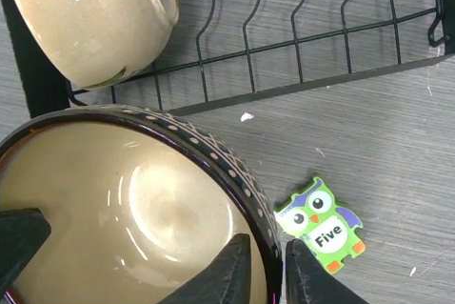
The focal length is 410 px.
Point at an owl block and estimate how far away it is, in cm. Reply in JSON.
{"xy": [323, 223], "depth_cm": 31.9}
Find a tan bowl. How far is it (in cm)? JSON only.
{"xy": [99, 9], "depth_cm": 21.7}
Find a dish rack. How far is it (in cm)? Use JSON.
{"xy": [289, 28], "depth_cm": 30.5}
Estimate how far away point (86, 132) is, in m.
0.15
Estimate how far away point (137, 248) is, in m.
0.18
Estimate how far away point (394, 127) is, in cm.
32.1
